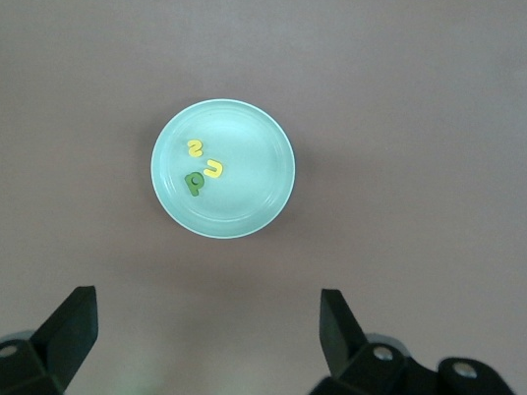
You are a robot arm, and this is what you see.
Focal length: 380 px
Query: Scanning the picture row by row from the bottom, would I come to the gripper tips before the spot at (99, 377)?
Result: no
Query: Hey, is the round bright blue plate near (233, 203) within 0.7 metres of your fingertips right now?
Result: yes
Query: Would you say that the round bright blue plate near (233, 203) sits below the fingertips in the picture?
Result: no
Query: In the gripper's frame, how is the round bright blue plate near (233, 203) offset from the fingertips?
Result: right 0.009 metres, then down 0.047 metres, then forward 0.384 metres
